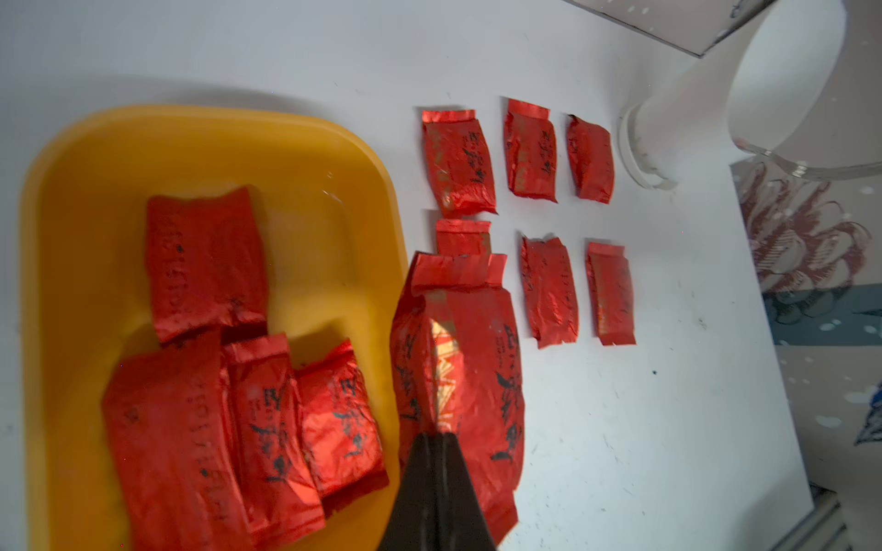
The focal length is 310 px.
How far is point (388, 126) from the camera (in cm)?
27.8
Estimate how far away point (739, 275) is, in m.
0.49
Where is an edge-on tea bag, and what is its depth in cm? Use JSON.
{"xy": [457, 154], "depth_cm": 27.7}
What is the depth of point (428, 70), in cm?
30.7
